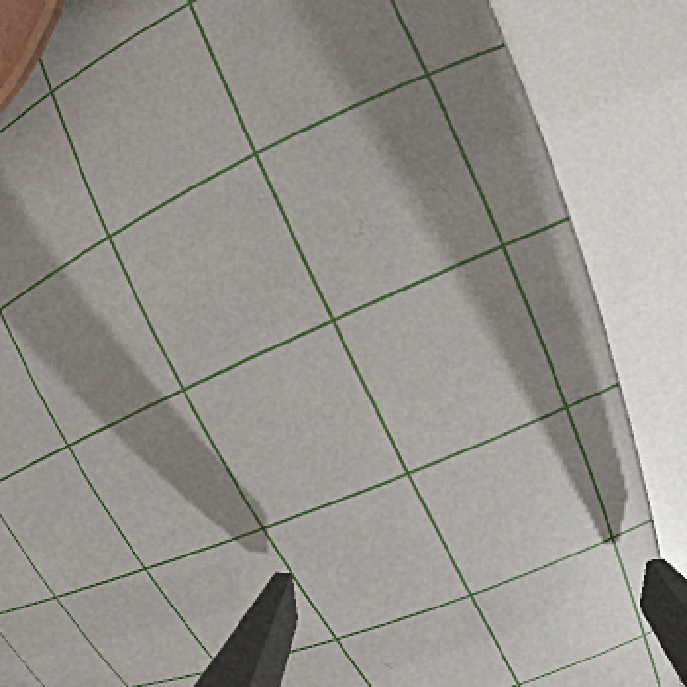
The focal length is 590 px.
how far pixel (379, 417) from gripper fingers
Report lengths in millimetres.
53
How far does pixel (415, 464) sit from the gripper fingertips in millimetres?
38
